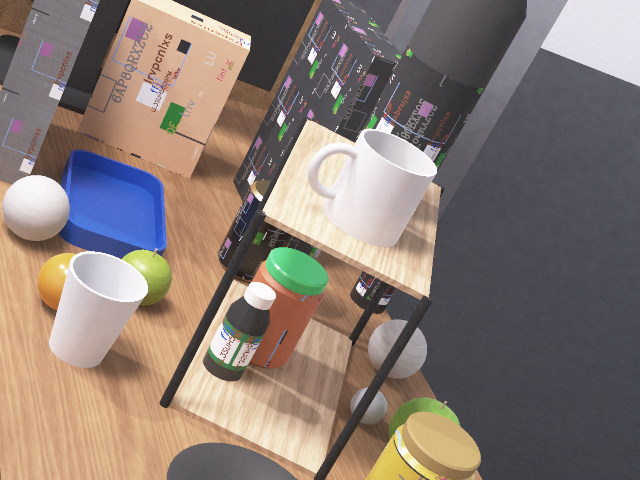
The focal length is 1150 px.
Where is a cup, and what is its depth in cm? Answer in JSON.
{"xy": [92, 311], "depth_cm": 107.4}
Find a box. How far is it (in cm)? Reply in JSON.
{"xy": [165, 84], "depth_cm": 151.4}
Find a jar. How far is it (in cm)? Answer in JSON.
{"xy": [428, 451], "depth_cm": 103.5}
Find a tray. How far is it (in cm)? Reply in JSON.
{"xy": [112, 206], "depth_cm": 140.8}
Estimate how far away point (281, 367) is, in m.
1.268
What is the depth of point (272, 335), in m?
1.222
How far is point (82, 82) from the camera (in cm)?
162.9
